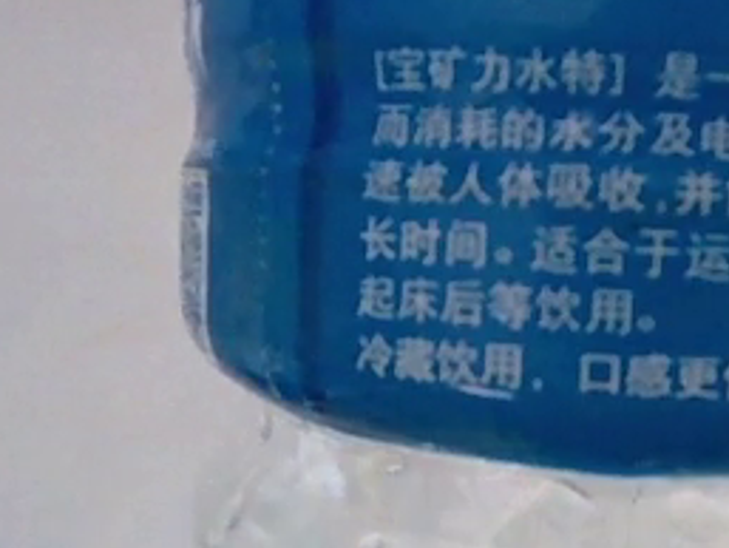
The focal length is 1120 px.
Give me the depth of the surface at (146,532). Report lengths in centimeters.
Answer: 27.9 centimetres
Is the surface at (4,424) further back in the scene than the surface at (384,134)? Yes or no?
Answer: yes
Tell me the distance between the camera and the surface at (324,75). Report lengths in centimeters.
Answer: 6.6 centimetres
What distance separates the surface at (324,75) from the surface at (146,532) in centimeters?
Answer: 23.1 centimetres
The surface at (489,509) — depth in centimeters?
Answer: 6.3 centimetres
